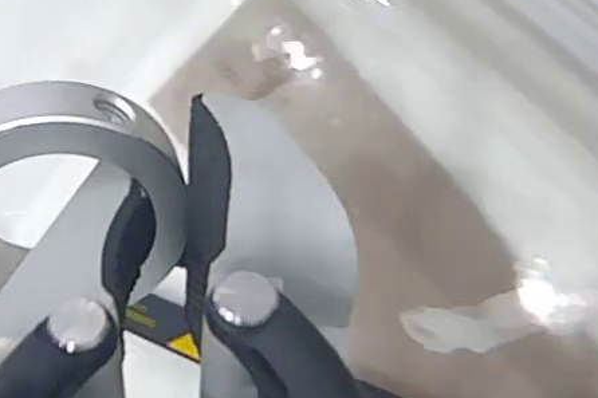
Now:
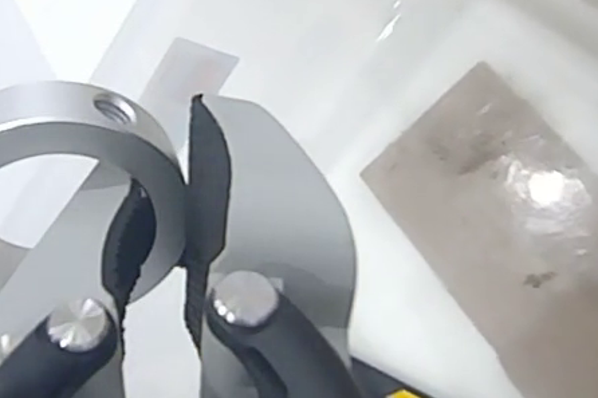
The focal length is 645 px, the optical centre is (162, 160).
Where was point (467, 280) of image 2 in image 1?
hidden
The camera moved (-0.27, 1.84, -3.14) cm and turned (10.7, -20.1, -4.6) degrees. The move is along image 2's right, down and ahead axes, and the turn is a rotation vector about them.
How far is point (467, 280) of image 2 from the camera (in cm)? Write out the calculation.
In image 1: hidden, so can't triangulate
Depth ≈ 20.8 cm
